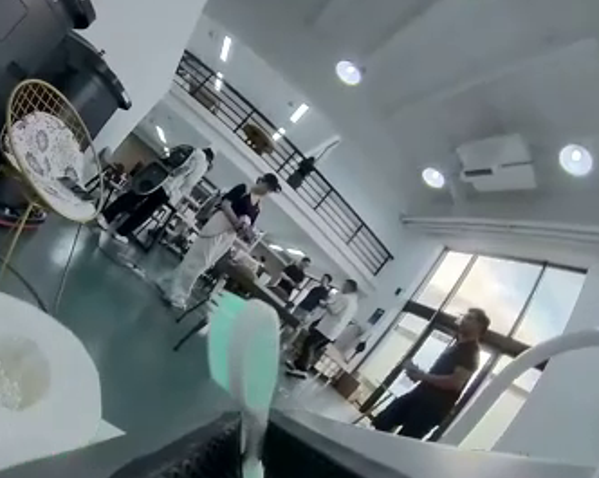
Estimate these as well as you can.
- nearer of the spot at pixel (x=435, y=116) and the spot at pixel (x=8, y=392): the spot at pixel (x=8, y=392)
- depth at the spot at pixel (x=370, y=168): 7.3 metres
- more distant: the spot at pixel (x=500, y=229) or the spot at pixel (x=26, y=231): the spot at pixel (x=500, y=229)
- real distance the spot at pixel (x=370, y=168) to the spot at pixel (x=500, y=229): 3.5 metres
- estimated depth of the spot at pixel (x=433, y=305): 5.8 metres
